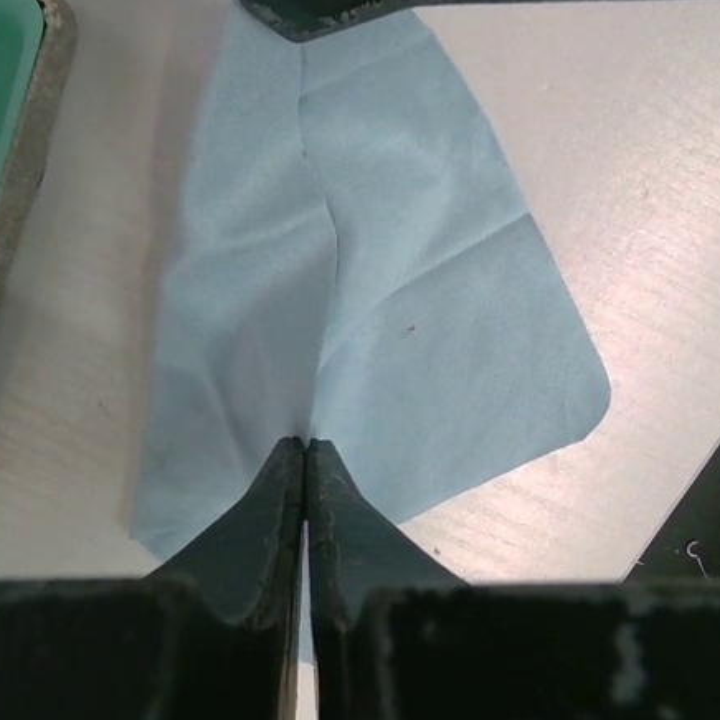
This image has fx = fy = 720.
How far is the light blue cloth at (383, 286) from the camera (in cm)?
15.7
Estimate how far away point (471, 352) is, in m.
0.160
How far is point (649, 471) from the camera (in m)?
0.165
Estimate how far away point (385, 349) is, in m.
0.161
